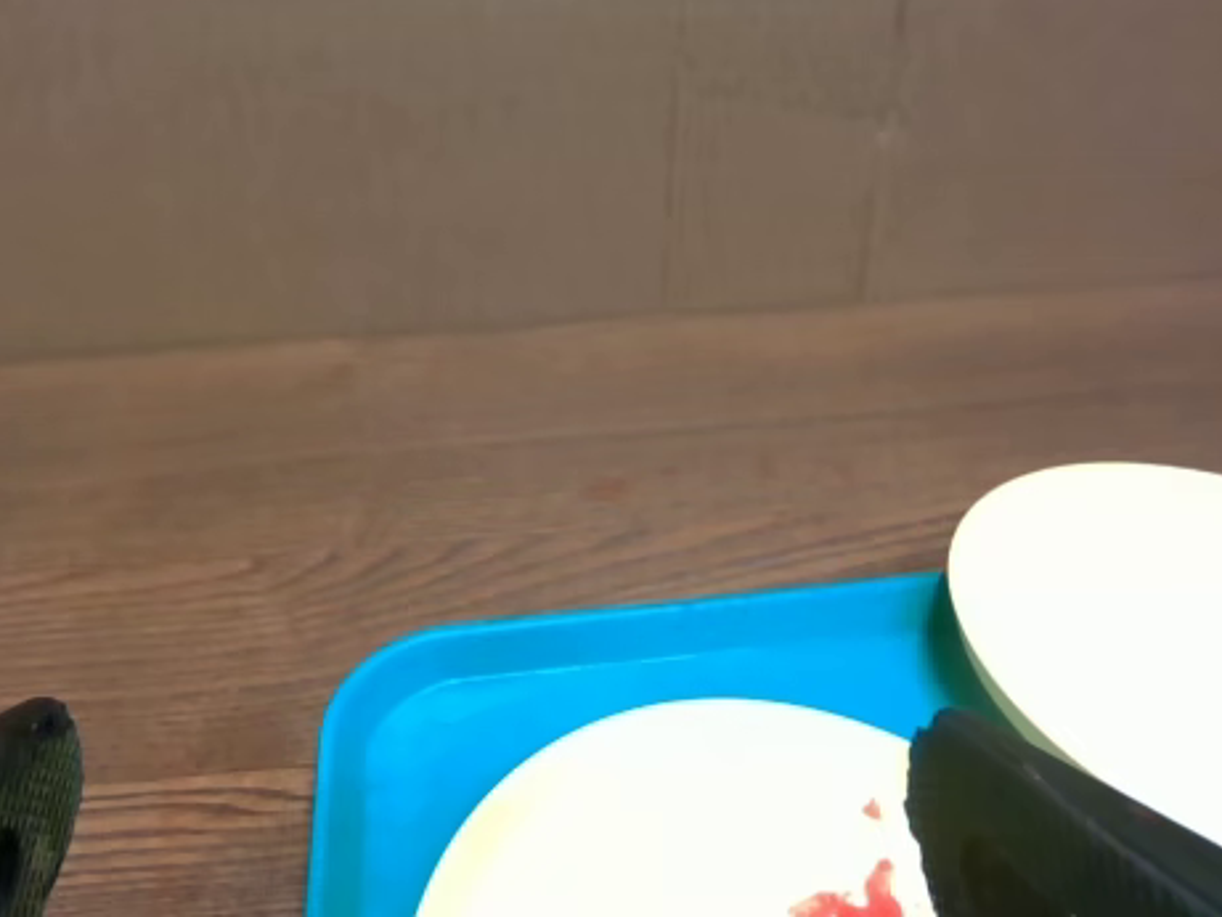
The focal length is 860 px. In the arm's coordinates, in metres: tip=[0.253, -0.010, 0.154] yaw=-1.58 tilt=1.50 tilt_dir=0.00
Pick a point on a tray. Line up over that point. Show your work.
Tray: at (459, 701)
Spot straight below the gripper: below the picture
Gap right in the picture ≈ -0.019 m
Gap up in the picture ≈ 0.163 m
Picture right, in the arm's axes = (cos(yaw), sin(yaw)) = (cos(-1.58), sin(-1.58)) = (-0.009, -1.000)
Picture up, in the arm's axes = (-sin(yaw), cos(yaw)) = (1.000, -0.009)
Move = gap right * picture right + gap up * picture up = -0.019 * (-0.009, -1.000) + 0.163 * (1.000, -0.009) = (0.163, 0.018) m
Target = tip + move = (0.253, -0.010) + (0.163, 0.018) = (0.416, 0.008) m
Length of the move = sqrt(0.163^2 + 0.018^2) = 0.164 m
Lined up to begin with (within 0.02 m)? 0.164 >= 0.02, so no
